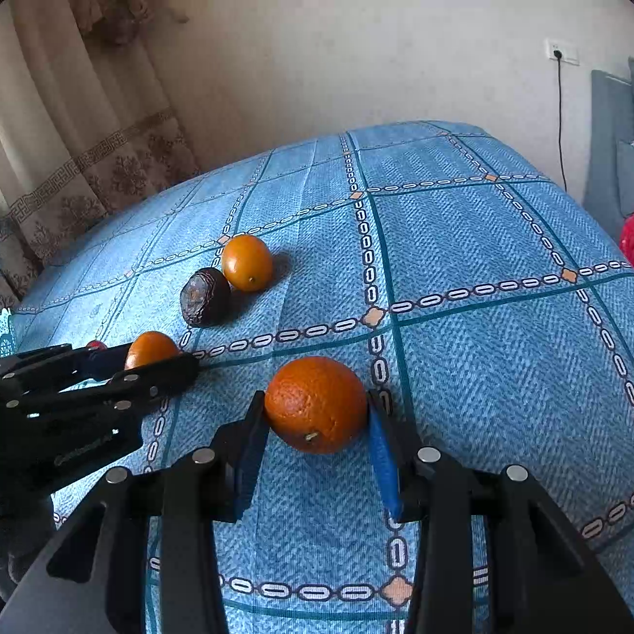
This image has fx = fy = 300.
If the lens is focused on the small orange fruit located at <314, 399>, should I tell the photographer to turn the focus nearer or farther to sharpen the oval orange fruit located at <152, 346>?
Farther
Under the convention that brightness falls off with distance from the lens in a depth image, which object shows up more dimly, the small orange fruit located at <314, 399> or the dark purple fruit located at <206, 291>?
The dark purple fruit
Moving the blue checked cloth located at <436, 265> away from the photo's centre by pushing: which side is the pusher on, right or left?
Left
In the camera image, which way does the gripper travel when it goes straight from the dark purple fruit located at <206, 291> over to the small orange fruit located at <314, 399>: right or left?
Right
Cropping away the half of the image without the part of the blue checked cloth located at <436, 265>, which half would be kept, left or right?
Right
